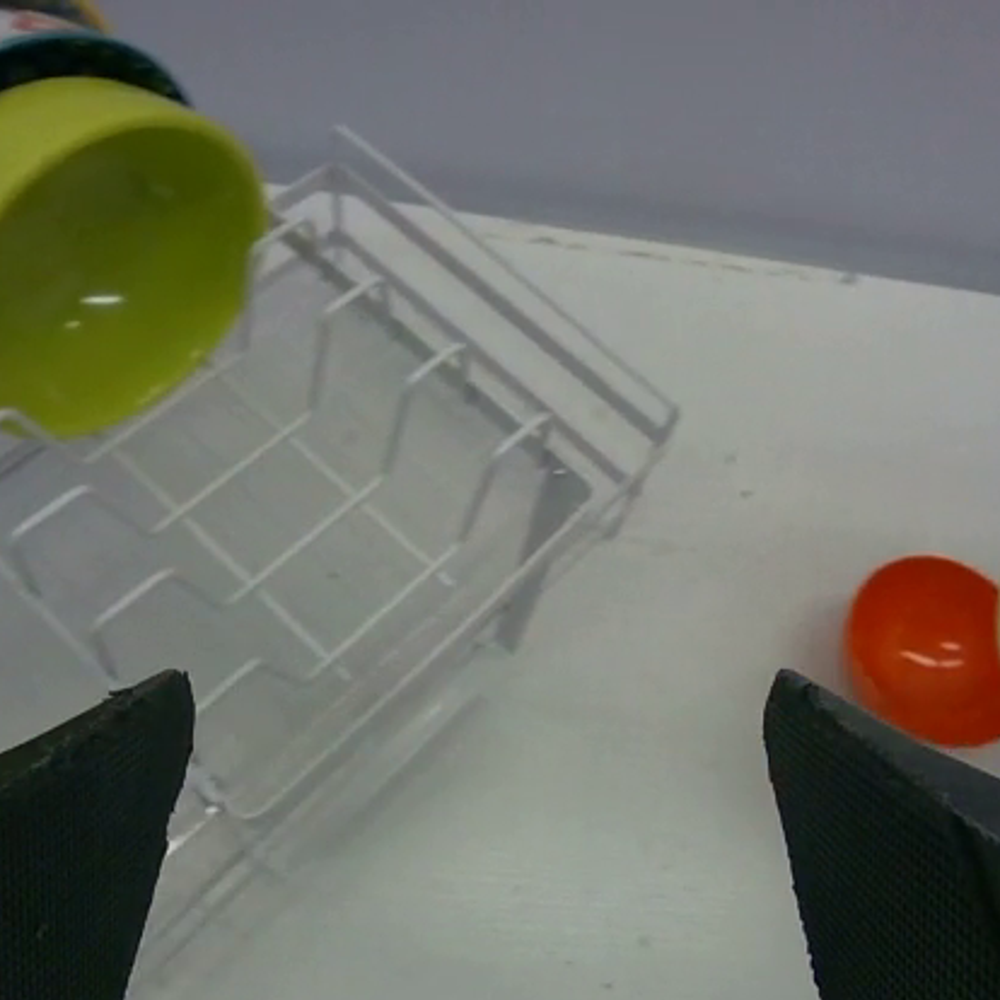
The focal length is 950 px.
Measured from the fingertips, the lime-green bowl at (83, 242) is 230 mm away.
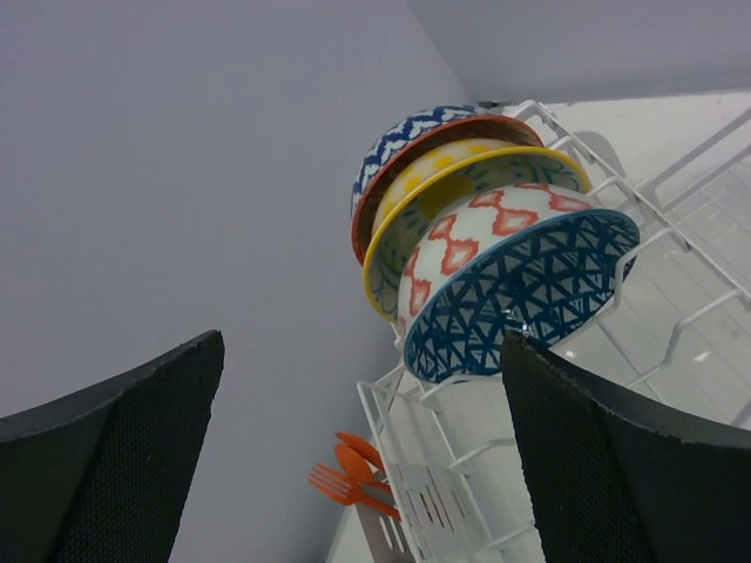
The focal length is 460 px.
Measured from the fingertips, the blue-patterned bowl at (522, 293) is 145 mm away.
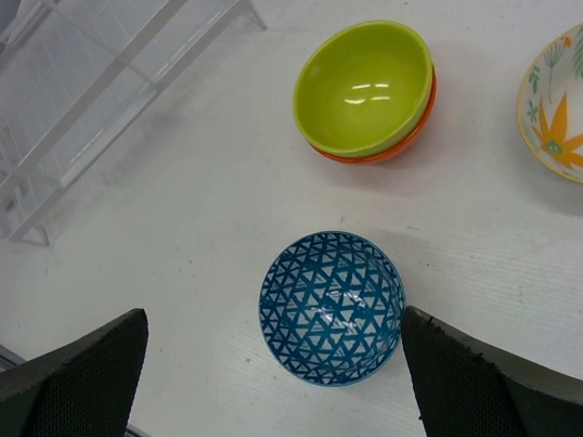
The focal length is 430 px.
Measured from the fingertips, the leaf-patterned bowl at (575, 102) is 310 mm away.
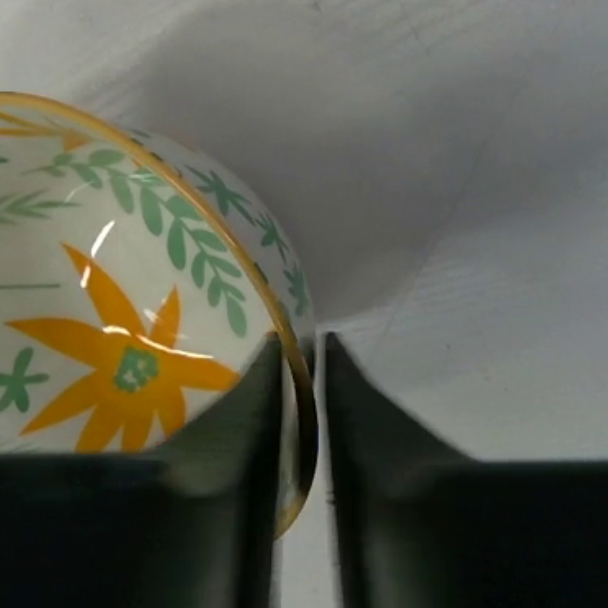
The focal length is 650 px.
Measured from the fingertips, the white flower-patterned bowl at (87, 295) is 74 mm away.
